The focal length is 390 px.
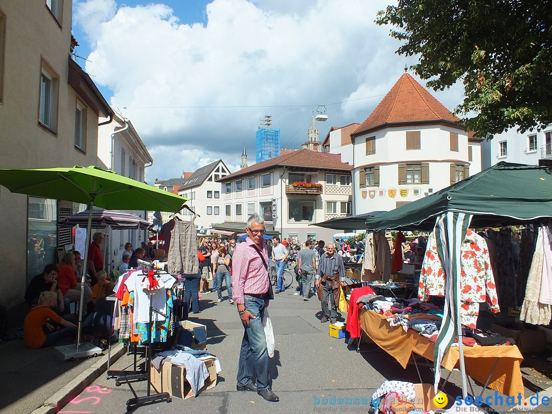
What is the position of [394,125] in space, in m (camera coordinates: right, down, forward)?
(9.43, -6.47, 31.17)

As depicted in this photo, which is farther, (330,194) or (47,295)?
(330,194)

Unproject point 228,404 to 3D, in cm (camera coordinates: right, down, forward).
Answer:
(-55, 229, 456)

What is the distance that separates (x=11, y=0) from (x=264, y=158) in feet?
213

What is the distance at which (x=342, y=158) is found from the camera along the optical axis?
4572 cm

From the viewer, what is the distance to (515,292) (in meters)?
7.02

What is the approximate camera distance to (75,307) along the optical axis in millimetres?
7945

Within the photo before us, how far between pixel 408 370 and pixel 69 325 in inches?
214

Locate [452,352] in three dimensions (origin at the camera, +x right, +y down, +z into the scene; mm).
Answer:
(1932, 1591, 4297)

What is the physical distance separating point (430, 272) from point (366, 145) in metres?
29.6

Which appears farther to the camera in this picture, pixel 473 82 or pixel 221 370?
pixel 473 82

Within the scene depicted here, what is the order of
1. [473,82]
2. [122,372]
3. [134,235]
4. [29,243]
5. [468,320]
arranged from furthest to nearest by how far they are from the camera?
[134,235]
[29,243]
[473,82]
[122,372]
[468,320]

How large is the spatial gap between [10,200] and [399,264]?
855 centimetres

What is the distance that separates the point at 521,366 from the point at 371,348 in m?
2.25

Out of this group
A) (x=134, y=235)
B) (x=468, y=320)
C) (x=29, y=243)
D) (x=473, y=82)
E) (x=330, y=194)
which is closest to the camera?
(x=468, y=320)

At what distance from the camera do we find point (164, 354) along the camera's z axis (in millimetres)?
5250

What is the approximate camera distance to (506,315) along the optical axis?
760cm

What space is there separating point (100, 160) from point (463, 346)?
49.8 ft

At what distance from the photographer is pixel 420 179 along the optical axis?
3103cm

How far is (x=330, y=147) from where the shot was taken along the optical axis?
4962cm

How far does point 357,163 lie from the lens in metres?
34.0

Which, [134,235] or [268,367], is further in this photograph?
[134,235]

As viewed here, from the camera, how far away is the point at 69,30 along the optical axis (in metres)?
11.1
